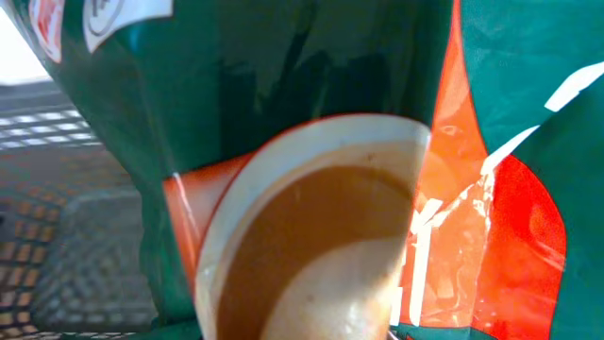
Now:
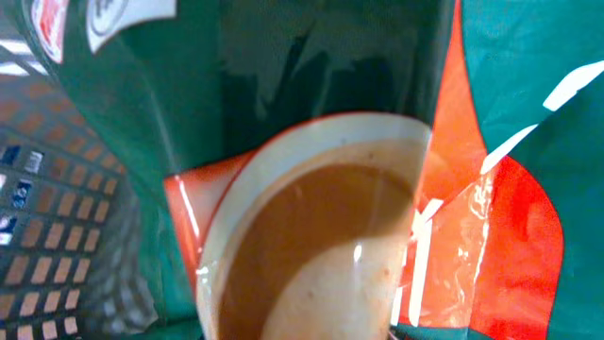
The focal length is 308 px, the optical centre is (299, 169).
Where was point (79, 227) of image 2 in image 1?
[27, 244]
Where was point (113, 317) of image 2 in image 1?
[57, 309]
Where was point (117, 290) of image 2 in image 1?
[60, 289]
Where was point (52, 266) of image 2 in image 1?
[6, 272]
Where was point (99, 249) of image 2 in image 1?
[45, 261]
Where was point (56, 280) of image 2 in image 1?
[9, 282]
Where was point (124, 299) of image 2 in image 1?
[65, 294]
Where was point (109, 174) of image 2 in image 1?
[49, 205]
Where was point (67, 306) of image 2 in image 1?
[19, 303]
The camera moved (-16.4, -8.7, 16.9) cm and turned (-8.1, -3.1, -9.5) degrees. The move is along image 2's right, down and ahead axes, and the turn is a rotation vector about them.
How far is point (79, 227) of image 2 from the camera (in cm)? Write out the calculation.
Match in image 1: (27, 244)
Lens distortion: small
Without the rotation = (27, 244) rotated by (8.1, 3.1, 9.5) degrees = (54, 155)
Disparity in y = 155 − 227 = -72 px
Pixels from centre = 155 − 169 = -14 px
Depth = (focal length × move down − pixels from centre × move ahead) ÷ disparity = (308 × (-8.7) − (-14) × 16.9) ÷ (-72) = (-2679.6 − (-236.6)) ÷ (-72) = -2443 ÷ (-72) = 33.9 cm
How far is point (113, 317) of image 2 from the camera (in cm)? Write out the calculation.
Match in image 1: (57, 309)
Lens distortion: small
Without the rotation = (57, 309) rotated by (8.1, 3.1, 9.5) degrees = (78, 219)
Disparity in y = 219 − 317 = -98 px
Pixels from centre = 219 − 169 = 50 px
Depth = (focal length × move down − pixels from centre × move ahead) ÷ disparity = (308 × (-8.7) − 50 × 16.9) ÷ (-98) = (-2679.6 − 845) ÷ (-98) = -3524.6 ÷ (-98) = 36.0 cm
